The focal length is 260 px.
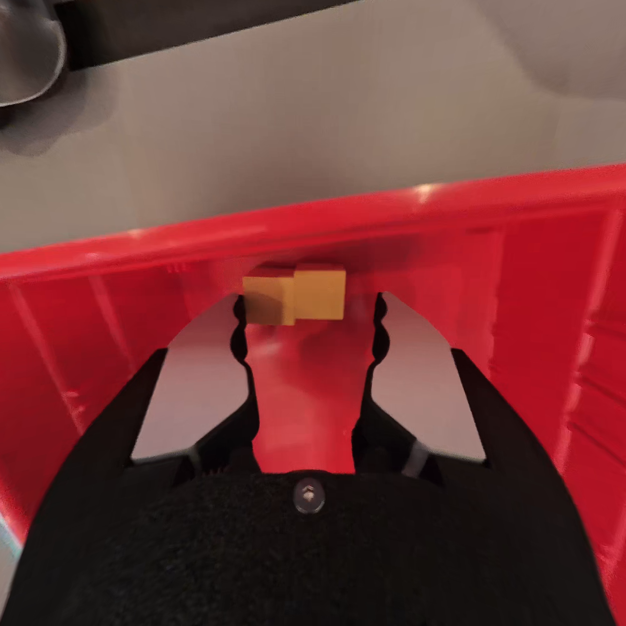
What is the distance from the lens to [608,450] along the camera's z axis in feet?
0.335

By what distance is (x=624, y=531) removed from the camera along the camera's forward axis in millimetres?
101

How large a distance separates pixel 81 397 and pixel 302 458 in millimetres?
147

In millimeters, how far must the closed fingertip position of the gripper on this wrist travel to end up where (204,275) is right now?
65

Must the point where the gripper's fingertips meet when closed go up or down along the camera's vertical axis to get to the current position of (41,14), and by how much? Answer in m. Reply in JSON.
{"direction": "up", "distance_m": 0.115}

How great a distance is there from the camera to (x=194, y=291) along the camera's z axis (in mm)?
158

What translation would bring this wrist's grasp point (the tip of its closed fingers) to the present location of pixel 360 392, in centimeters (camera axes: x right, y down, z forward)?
(3.3, 6.3, 3.3)

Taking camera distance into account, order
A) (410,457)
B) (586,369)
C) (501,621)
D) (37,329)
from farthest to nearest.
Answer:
(586,369) → (37,329) → (410,457) → (501,621)

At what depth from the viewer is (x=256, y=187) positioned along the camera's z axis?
14.1 cm

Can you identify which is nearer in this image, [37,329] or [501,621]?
[501,621]

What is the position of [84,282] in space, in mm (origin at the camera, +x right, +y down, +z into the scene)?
(-88, -12, 101)

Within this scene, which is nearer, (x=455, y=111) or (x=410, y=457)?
(x=410, y=457)

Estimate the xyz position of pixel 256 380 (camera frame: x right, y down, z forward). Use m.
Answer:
(-0.038, 0.046, 0.176)

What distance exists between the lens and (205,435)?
0.063 metres

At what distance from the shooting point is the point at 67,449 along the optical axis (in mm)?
93

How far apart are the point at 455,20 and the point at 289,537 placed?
194mm

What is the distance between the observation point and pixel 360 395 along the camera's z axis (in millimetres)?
177

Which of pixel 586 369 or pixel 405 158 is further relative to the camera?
pixel 405 158

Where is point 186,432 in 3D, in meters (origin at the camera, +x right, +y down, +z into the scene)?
(-0.031, 0.029, 0.064)

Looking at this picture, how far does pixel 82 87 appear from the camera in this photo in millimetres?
131

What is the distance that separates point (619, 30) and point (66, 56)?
241 mm

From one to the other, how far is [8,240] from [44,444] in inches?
5.70

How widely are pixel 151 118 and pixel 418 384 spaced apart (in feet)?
0.571

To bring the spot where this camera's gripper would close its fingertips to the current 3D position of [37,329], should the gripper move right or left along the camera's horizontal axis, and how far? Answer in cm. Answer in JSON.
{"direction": "left", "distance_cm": 8.9}

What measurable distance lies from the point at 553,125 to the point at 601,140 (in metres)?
0.025

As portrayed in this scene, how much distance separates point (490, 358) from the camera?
0.534 feet

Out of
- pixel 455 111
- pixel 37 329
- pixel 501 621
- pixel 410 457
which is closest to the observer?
pixel 501 621
